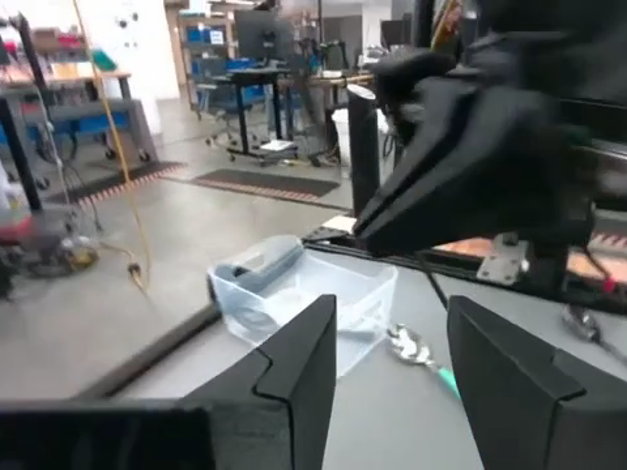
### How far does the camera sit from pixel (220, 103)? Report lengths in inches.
214.4 in

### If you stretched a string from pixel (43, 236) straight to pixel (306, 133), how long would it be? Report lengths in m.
2.987 m

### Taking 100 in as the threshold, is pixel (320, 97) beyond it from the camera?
yes

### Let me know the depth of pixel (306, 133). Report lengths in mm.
5148 mm

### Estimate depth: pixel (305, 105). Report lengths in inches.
195.7 in

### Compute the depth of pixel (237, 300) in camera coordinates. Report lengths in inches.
19.5 in

